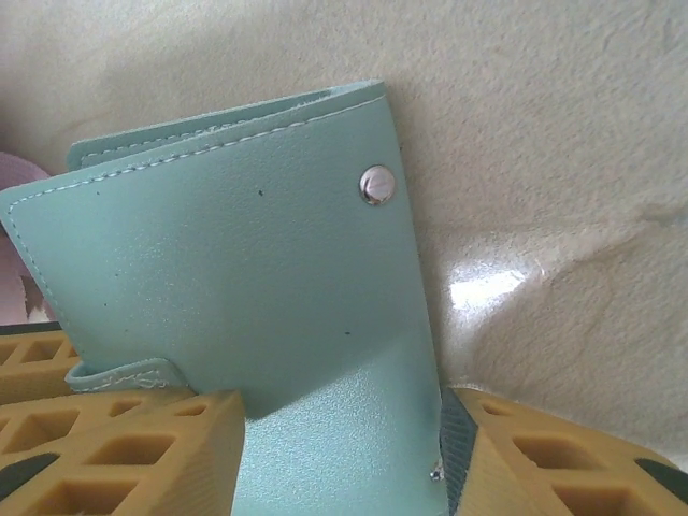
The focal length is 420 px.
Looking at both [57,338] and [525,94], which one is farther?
[57,338]

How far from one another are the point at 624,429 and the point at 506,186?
0.181ft

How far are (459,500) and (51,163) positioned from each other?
0.16m

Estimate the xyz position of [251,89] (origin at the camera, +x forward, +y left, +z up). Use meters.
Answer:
(0.088, 0.020, 0.035)

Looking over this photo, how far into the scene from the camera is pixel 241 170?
0.228ft

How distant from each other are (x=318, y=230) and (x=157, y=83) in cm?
6.0

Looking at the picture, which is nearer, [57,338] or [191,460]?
[191,460]

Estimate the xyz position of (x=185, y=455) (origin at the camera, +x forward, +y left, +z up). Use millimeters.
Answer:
(64, 25, -31)

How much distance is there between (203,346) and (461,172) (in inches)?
2.30

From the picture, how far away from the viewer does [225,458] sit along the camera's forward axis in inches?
3.20

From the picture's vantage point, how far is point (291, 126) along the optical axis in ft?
0.22

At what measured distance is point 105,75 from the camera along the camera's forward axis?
108mm

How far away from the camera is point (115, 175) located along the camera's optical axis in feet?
0.22

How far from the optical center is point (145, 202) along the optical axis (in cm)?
7.0

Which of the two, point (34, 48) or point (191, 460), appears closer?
point (191, 460)

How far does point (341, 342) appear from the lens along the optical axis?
8.4 cm

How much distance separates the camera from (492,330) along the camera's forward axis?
0.286 ft

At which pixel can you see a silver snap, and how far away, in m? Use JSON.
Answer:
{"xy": [377, 183], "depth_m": 0.073}
